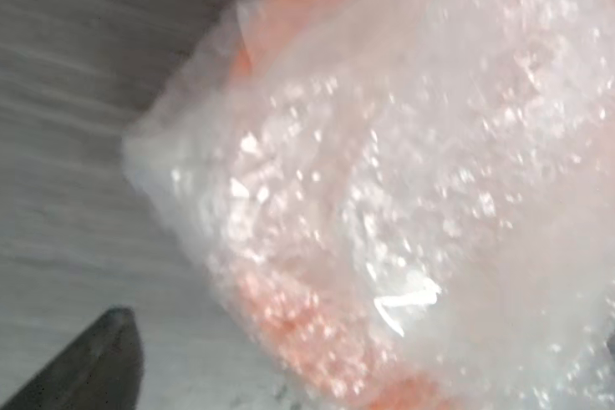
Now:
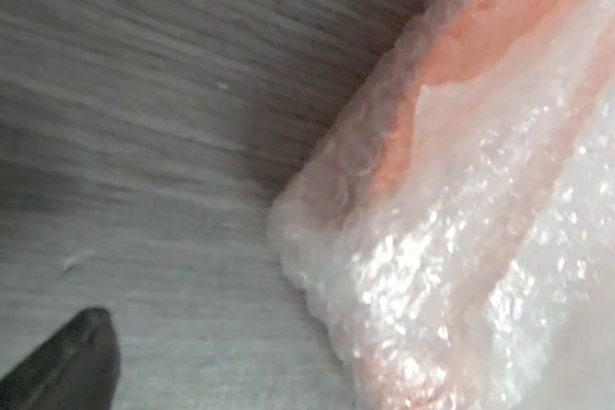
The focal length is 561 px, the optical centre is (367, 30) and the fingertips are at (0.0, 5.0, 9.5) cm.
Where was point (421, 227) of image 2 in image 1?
[256, 137]
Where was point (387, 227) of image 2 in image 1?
[217, 136]
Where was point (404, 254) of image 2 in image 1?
[237, 162]
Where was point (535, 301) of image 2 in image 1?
[408, 227]
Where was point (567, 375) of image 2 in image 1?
[484, 319]
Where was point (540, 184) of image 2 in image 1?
[403, 101]
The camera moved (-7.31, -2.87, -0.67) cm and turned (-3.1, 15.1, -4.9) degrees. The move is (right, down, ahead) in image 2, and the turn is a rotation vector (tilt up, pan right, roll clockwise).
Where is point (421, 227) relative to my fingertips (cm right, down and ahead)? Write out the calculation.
Same point in image 1: (256, 137)
Lens distortion: small
With the camera's turn undone = (256, 137) rotated by (3.1, -15.1, 4.9) degrees = (83, 97)
Shift in x = 83 − 421 = -338 px
Pixels from centre = 83 − 367 = -284 px
Depth = (focal length × move right − pixels from centre × move ahead) / shift = (561 × (-7.31) − (-284) × (-0.67)) / (-338) = (-4100.91 − 190.28) / (-338) = -4291.19 / (-338) = 12.7 cm
Right of the camera ≈ 1.2 cm
Down from the camera ≈ 4.2 cm
Offset = (right, down, depth) − fingertips = (1.2, 4.2, 12.7) − (0.0, 5.0, 9.5) = (1.2, -0.8, 3.2) cm
Between the fingers? no
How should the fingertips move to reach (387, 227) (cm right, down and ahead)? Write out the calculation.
Same point in image 1: (217, 136)
Lens distortion: small
With the camera's turn undone = (217, 136) rotated by (3.1, -15.1, 4.9) degrees = (36, 94)
Shift in x = 36 − 387 = -351 px
Pixels from centre = 36 − 367 = -331 px
Depth = (focal length × move right − pixels from centre × move ahead) / shift = (561 × (-7.31) − (-331) × (-0.67)) / (-351) = (-4100.91 − 221.77) / (-351) = -4322.68 / (-351) = 12.3 cm
Right of the camera ≈ 0.4 cm
Down from the camera ≈ 4.1 cm
Offset = (right, down, depth) − fingertips = (0.4, 4.1, 12.3) − (0.0, 5.0, 9.5) = (0.4, -0.9, 2.8) cm
Between the fingers? no
